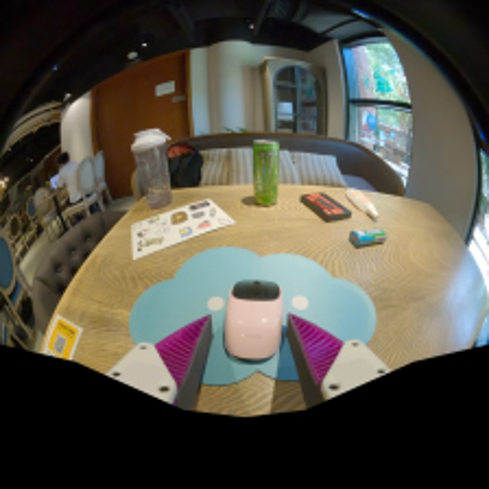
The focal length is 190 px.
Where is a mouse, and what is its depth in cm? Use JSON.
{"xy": [256, 308], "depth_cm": 17.4}
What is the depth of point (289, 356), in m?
0.168
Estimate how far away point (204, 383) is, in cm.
14.8
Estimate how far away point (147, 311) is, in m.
0.220
